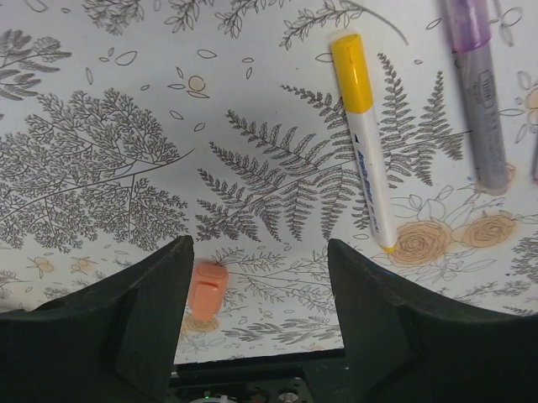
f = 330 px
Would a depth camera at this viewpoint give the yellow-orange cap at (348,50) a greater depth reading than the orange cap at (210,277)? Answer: no
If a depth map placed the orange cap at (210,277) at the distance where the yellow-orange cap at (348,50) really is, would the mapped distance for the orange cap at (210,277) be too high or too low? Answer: too low
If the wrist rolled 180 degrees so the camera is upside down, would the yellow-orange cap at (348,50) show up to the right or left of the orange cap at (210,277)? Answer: left
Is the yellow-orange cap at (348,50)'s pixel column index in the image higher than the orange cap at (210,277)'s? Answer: yes
